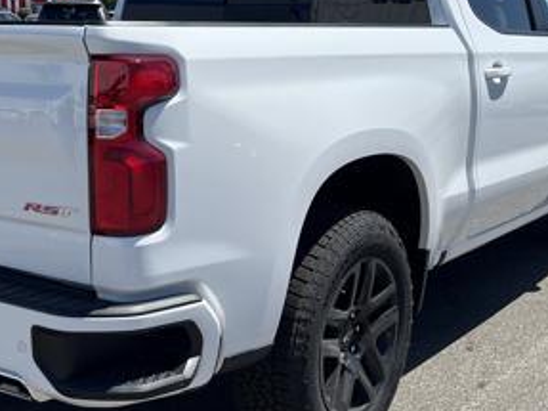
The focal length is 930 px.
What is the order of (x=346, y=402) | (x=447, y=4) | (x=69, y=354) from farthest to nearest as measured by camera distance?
(x=447, y=4) > (x=346, y=402) > (x=69, y=354)

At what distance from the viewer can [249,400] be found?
306cm

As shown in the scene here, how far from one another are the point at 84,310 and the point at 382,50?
1.49 metres

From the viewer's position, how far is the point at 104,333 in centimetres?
235

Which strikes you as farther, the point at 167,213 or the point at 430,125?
the point at 430,125

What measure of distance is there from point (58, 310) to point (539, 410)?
2.27 metres

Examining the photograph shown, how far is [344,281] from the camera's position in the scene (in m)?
3.19

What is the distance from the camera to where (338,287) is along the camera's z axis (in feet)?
10.2

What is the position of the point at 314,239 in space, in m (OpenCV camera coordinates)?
(0.13, 0.11, 3.15)

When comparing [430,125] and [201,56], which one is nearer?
[201,56]

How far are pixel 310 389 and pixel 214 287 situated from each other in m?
0.63

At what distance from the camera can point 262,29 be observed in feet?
9.00

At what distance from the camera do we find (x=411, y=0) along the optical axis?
13.2ft

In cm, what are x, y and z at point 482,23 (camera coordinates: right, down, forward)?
(90, -79, 410)

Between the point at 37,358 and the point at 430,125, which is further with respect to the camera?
the point at 430,125

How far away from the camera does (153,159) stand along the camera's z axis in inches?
94.0

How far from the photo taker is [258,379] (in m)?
3.01

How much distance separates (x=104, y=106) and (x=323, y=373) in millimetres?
1311

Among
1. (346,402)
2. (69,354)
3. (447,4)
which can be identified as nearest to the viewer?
(69,354)

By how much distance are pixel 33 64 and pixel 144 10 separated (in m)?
2.33

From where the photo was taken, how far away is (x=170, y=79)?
240 cm

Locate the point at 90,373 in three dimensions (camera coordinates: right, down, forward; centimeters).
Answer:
(-48, 44, 245)

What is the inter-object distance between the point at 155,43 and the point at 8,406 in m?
2.04
